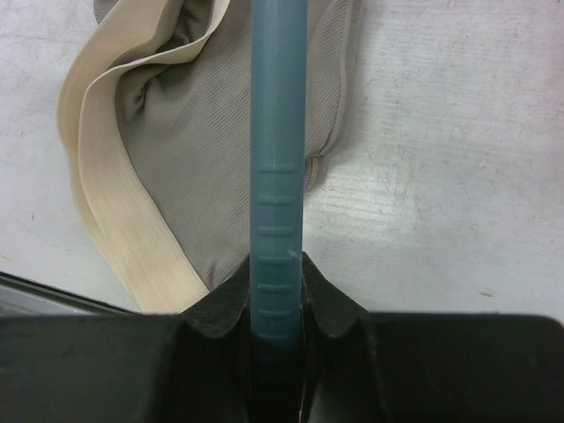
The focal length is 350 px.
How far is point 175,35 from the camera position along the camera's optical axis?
22.2 cm

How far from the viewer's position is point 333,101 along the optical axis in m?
0.174

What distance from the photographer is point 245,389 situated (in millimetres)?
75

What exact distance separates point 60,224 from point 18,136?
82 millimetres

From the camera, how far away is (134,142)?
0.745 feet

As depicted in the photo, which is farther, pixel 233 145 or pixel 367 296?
pixel 233 145

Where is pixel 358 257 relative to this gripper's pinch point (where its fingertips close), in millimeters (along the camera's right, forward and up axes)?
(45, 38, -7)

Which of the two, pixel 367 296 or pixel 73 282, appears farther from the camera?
pixel 73 282

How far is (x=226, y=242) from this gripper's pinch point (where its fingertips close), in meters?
0.055

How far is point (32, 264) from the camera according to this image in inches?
9.22

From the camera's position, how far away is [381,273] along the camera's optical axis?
0.183 m

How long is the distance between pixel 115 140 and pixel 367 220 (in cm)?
16.0

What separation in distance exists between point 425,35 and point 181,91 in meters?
0.147

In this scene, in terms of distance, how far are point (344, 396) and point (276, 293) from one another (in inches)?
1.14

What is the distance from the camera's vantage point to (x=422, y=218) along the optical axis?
18.3cm

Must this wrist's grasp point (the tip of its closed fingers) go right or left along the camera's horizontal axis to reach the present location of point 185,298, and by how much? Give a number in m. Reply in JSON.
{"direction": "left", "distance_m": 0.050}

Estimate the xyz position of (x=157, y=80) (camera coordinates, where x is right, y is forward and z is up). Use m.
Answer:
(-0.078, 0.217, 0.082)

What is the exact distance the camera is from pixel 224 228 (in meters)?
0.199

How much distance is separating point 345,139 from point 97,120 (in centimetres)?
14.3

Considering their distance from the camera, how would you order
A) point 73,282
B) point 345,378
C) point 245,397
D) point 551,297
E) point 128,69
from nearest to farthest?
point 345,378, point 245,397, point 551,297, point 128,69, point 73,282

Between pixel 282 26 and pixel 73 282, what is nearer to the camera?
pixel 282 26

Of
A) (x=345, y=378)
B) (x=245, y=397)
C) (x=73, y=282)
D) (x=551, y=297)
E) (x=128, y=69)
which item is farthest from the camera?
(x=73, y=282)

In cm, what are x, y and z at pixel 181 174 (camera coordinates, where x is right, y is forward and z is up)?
(-6.1, 21.5, 2.3)

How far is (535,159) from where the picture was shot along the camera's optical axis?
0.176 m

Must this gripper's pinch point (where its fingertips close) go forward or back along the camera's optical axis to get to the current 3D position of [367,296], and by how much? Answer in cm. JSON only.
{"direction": "forward", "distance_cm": 3.4}

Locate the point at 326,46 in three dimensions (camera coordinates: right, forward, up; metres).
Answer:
(0.025, 0.185, 0.088)
